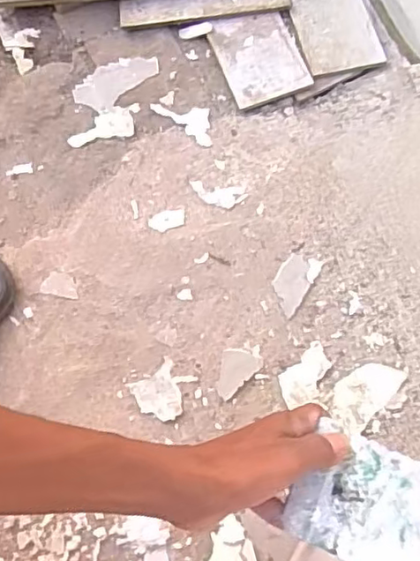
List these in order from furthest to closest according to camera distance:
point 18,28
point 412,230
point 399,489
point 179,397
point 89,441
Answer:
point 18,28, point 412,230, point 179,397, point 399,489, point 89,441

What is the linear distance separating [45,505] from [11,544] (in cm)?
22.5

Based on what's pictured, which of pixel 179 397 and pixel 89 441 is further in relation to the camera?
pixel 179 397

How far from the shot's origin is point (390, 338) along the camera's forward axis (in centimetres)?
58.5

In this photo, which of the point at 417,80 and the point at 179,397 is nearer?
the point at 179,397

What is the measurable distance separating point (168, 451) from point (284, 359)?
23.0 centimetres

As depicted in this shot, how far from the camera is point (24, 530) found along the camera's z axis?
1.695 ft

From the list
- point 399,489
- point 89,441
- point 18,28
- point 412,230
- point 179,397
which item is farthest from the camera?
point 18,28

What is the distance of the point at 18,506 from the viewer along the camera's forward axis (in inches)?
12.65

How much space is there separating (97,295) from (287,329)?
184 mm

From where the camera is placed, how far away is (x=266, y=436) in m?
0.392

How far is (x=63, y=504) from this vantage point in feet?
1.097

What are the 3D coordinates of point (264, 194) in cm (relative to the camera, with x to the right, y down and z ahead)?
(5.4, -8.8, 61.2)

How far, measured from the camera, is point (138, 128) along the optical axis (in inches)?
25.70

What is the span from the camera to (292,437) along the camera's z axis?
39.4 centimetres

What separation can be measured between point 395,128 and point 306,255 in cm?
17.6

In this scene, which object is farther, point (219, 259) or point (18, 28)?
point (18, 28)

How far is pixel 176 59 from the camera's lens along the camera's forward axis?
2.225 ft

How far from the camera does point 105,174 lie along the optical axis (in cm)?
63.4

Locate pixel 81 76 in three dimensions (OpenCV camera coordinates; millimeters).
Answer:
(-149, -237, 673)

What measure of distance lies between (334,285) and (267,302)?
0.223 ft

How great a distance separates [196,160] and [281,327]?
19.7 centimetres

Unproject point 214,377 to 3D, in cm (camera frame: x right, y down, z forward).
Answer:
(0.3, 8.9, 56.0)
